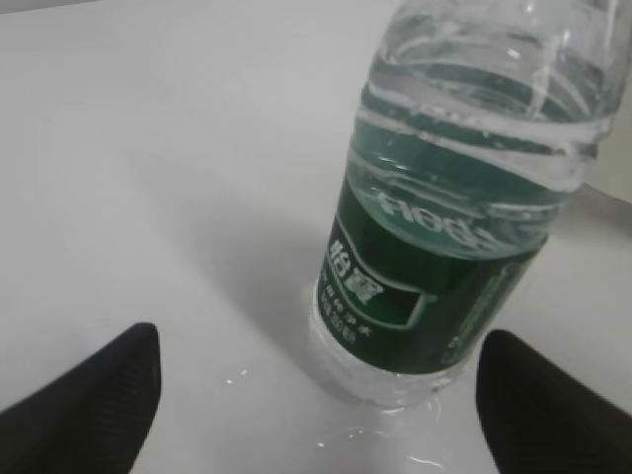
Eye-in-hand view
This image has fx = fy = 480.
Tell me the distance between the camera and the spot at pixel 605,456.
[A] 3.3 cm [B] 1.5 cm [C] 7.2 cm [D] 0.7 cm

[C]

Tell me the distance between the camera and the spot at pixel 127,55.
[A] 53.5 cm [B] 32.9 cm

[B]

Tell me the distance between the camera and the spot at pixel 487,425.
[A] 3.2 cm [B] 11.4 cm [C] 6.0 cm [D] 21.5 cm

[B]

Tell me the distance between the camera and the spot at pixel 247,21.
[A] 66.4 cm [B] 40.8 cm

[B]

